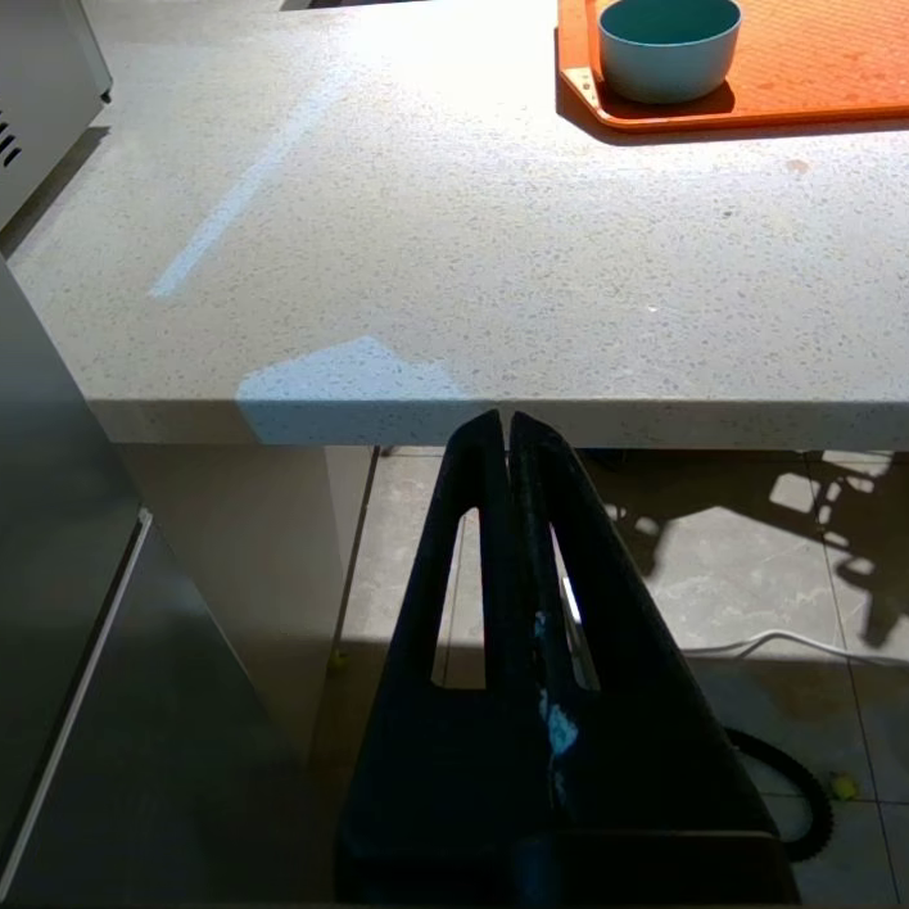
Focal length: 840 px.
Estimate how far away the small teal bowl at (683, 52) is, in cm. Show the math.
True size: about 10.0 cm
Endpoints: (600, 52), (733, 52)
Apparent size = 733 - 600 = 133 px
Distance from the camera = focal length * true size / apparent size = 840 * 10.0 / 133 = 63.2 cm
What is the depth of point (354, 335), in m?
0.51
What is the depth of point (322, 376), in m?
0.49
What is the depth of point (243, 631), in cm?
85.0
